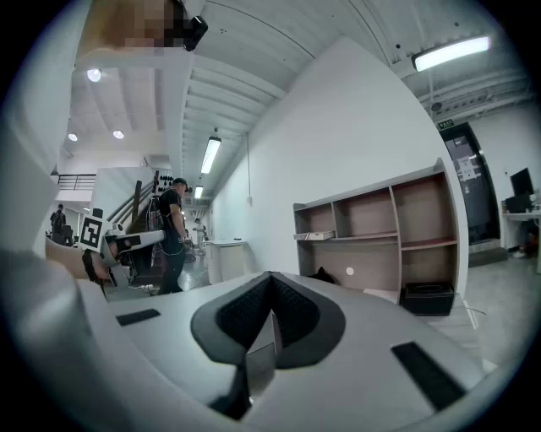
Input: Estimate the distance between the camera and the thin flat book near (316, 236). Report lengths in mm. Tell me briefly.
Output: Roughly 708 millimeters.
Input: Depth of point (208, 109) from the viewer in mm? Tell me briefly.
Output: 1545 millimeters or so.
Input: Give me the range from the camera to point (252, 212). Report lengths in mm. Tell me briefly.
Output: 1916 millimeters or so.
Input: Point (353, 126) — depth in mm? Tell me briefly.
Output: 683 millimeters.
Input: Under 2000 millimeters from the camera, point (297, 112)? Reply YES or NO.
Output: YES
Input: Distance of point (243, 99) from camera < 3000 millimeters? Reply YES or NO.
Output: YES
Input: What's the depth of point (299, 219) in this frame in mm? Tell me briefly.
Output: 957 millimeters.
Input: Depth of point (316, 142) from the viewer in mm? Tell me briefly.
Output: Roughly 955 millimeters from the viewpoint.
